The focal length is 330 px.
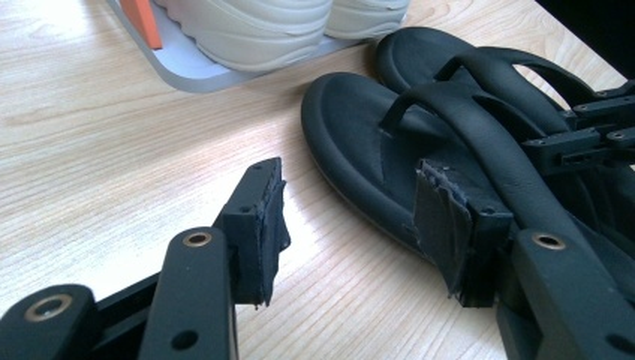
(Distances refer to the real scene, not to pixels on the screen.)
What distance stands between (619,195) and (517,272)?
0.217m

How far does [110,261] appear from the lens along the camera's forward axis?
14.3 cm

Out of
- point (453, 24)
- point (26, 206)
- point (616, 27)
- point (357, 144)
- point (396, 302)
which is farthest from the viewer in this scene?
point (616, 27)

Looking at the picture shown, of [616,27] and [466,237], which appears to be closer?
[466,237]

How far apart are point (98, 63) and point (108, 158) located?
0.220 ft

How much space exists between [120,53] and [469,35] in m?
0.348

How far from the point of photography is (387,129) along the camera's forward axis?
8.53 inches

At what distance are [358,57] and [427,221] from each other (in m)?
0.215

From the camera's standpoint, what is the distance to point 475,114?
0.174 m

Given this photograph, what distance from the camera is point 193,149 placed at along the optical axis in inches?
7.25

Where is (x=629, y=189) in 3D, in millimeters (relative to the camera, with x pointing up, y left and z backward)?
(-6, -207, -215)

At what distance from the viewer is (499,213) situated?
0.072 meters

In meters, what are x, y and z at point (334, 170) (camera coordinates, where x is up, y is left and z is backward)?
(0.006, -0.010, -0.184)

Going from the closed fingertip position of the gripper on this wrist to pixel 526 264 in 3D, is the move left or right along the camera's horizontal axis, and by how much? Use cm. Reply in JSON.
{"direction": "right", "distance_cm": 3.1}

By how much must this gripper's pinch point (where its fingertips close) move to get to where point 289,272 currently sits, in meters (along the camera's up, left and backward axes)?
(-0.045, 0.024, -0.056)

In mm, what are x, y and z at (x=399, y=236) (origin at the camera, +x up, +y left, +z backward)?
(-30, -44, -175)

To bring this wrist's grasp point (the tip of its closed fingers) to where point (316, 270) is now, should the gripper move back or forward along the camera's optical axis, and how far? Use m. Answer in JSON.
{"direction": "forward", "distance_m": 0.061}

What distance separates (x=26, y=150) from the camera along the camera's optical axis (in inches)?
6.09

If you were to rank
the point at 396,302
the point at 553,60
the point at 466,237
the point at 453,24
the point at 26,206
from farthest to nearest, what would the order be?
the point at 553,60, the point at 453,24, the point at 396,302, the point at 26,206, the point at 466,237

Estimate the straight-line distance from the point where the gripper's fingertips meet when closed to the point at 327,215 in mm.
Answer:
82

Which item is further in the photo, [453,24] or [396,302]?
[453,24]

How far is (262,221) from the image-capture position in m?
0.080

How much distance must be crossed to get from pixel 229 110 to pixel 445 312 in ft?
0.580

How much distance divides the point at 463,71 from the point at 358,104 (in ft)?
0.294

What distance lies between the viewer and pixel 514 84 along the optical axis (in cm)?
20.8

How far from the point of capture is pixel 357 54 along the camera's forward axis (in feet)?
0.913

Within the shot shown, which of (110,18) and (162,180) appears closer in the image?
(162,180)
